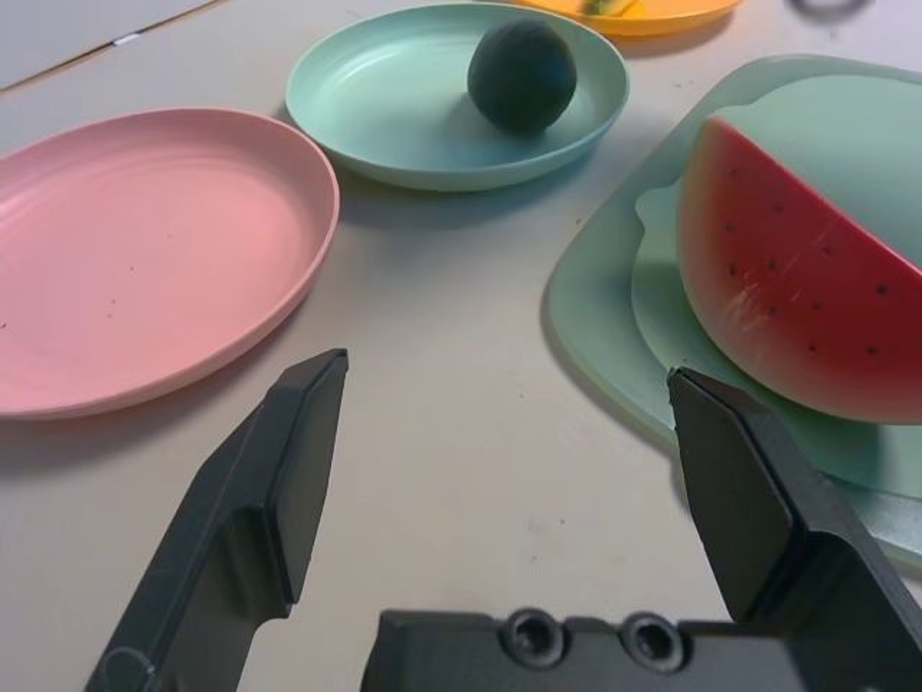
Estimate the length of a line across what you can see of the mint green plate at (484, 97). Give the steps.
Actual span ≈ 18.4 cm
Endpoints: (287, 97), (625, 97)
Span in the image = 625 - 287 = 338 px
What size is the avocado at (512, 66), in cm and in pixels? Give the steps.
Actual span ≈ 5.5 cm
Endpoints: (483, 38), (560, 114)
Span in the image = sqrt((560 - 483)^2 + (114 - 38)^2) = 108 px
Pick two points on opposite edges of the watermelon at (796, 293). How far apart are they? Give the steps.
Actual span ≈ 5.7 cm
Endpoints: (740, 368), (852, 221)
Span in the image = sqrt((852 - 740)^2 + (368 - 221)^2) = 185 px
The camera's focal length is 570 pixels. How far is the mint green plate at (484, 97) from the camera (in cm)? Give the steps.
Depth = focal length * actual span / span in the image = 570 * 18.4 / 338 = 31.0 cm
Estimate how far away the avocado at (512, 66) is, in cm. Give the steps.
Depth = focal length * actual span / span in the image = 570 * 5.5 / 108 = 29.0 cm
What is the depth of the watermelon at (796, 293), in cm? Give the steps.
Depth = focal length * actual span / span in the image = 570 * 5.7 / 185 = 17.6 cm
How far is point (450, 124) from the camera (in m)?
0.32
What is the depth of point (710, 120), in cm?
19.7
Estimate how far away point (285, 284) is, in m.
0.24
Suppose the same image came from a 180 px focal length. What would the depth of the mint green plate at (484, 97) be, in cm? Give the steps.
Depth = focal length * actual span / span in the image = 180 * 18.4 / 338 = 9.8 cm
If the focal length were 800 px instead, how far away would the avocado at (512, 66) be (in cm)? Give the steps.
Depth = focal length * actual span / span in the image = 800 * 5.5 / 108 = 40.7 cm
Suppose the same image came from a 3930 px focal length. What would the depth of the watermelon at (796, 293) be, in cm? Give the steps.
Depth = focal length * actual span / span in the image = 3930 * 5.7 / 185 = 121.1 cm
